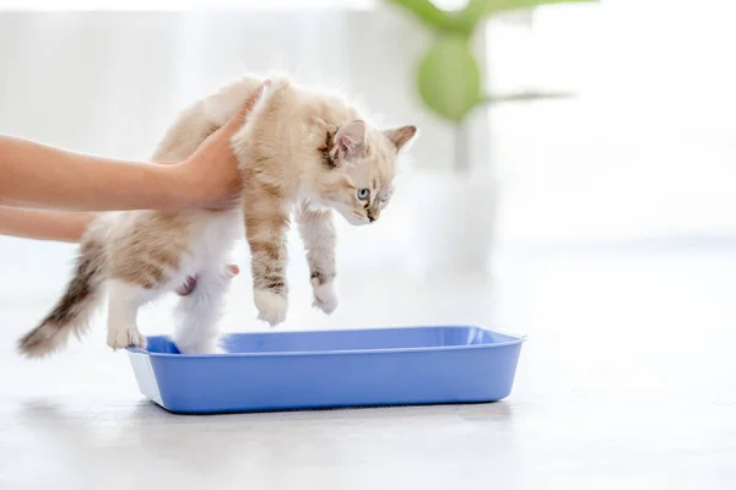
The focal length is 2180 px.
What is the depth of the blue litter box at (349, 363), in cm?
183.5
